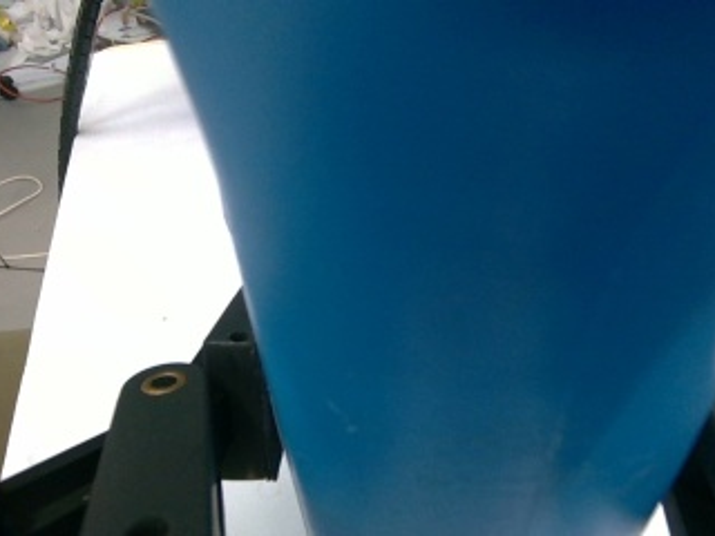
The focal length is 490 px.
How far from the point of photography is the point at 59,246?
0.842 feet

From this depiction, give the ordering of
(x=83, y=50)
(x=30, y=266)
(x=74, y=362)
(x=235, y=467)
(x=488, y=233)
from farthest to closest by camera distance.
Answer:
1. (x=30, y=266)
2. (x=83, y=50)
3. (x=74, y=362)
4. (x=235, y=467)
5. (x=488, y=233)

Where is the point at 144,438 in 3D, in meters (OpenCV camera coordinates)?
(-0.028, 0.022, 0.064)

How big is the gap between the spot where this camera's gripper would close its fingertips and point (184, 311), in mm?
138

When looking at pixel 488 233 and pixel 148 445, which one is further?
pixel 148 445

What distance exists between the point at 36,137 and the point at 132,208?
1916 mm

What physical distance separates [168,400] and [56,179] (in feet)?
5.931

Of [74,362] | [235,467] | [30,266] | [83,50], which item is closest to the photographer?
[235,467]

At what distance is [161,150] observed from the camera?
13.03 inches

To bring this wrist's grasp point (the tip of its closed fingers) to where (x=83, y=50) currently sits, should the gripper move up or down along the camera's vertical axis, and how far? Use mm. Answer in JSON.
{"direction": "up", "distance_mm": 146}

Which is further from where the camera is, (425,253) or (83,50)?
(83,50)

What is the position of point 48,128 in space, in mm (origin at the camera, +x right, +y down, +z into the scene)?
(-1177, -532, 1879)

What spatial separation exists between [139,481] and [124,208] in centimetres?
25.5

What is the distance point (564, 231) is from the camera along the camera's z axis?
39 millimetres

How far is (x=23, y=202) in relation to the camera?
4.919 feet

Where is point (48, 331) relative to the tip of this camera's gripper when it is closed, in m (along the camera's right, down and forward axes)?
(-0.146, 0.021, 0.100)

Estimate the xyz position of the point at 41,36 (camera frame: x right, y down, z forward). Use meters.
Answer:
(-1.478, -1.084, 2.309)

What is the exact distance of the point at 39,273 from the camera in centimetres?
124.8

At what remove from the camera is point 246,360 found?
0.079 meters

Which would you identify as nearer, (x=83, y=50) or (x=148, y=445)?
(x=148, y=445)

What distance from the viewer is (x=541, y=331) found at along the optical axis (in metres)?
0.046

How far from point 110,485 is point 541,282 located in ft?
0.170

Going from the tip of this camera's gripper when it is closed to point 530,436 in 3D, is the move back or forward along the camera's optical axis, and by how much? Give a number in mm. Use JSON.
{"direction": "back", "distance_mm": 57}

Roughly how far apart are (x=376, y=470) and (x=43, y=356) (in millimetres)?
193

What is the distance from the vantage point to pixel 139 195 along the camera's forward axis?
29.1cm

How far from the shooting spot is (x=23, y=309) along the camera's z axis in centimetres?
114.9

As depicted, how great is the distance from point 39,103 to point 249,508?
7.919 ft
